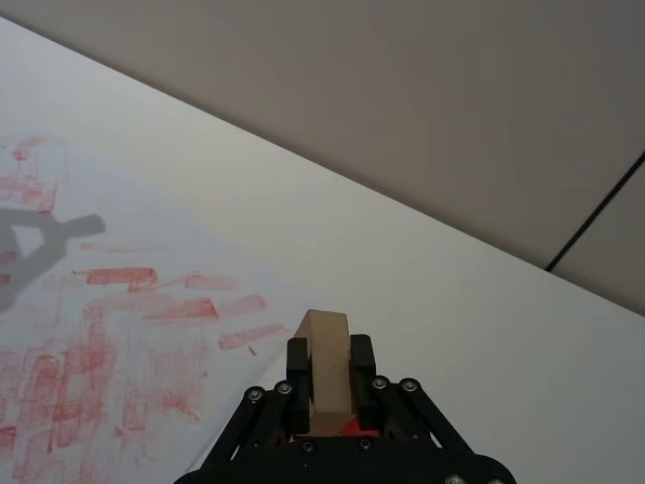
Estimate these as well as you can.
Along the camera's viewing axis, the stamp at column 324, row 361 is 16.5cm out.
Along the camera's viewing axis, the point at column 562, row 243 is 36.0cm out.
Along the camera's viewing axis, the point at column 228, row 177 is 38.4cm out.
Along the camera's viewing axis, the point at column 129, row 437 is 21.7cm out.
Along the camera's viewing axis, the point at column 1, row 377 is 22.4cm out.
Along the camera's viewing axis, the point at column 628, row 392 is 30.0cm out.
